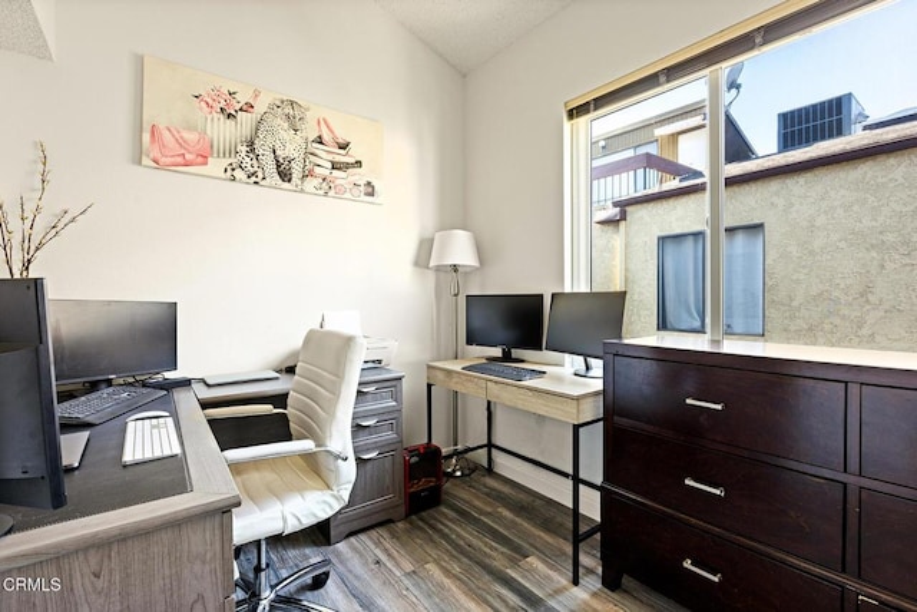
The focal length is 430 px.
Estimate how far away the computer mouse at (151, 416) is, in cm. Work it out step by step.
Edge pixels: (126, 419), (170, 414)
Physical size ≈ 15.3 cm
Size in the image = √((170 − 126)² + (419 − 414)²) = 44 px
Depth = focal length × physical size ÷ size in the image = 430 × 15.3 ÷ 44 = 149.5 cm
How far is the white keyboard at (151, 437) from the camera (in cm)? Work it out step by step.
Edge pixels: (122, 447), (181, 447)
Physical size ≈ 16.7 cm
Size in the image = 181 − 122 = 59 px
Depth = focal length × physical size ÷ size in the image = 430 × 16.7 ÷ 59 = 121.7 cm
